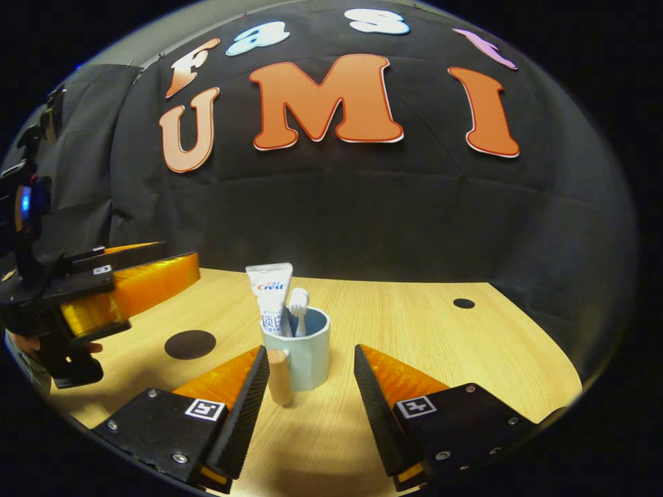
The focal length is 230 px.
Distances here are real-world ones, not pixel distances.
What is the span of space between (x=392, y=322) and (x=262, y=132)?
1.794 feet

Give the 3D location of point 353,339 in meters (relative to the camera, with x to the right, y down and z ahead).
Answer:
(0.037, 0.155, 0.307)

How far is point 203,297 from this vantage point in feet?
1.39

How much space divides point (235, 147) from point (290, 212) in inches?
9.91

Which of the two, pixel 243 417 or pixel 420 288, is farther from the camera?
pixel 420 288

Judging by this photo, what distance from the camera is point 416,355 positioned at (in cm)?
25.7

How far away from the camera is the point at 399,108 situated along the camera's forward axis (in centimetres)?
37.3

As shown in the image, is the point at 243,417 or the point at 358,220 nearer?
the point at 243,417

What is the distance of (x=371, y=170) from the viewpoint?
1.477 feet

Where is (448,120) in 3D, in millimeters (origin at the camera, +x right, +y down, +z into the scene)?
(268, -319, 358)

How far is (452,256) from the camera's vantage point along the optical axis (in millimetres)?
490

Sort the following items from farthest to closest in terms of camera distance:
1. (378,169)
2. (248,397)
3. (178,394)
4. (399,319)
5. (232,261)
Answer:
(232,261) → (378,169) → (399,319) → (248,397) → (178,394)

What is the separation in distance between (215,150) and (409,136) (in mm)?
495

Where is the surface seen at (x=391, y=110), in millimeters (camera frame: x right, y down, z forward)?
(139, -338, 379)

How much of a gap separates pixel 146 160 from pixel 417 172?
0.87 metres

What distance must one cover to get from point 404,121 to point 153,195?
838mm

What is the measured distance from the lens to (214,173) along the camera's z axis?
52.6 cm

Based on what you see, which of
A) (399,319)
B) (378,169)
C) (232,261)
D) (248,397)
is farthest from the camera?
(232,261)

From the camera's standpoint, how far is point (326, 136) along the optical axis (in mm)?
435

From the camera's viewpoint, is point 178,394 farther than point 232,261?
No

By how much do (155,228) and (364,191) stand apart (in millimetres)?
732

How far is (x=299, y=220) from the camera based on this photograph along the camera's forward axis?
53.4 cm

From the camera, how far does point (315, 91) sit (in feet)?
1.27
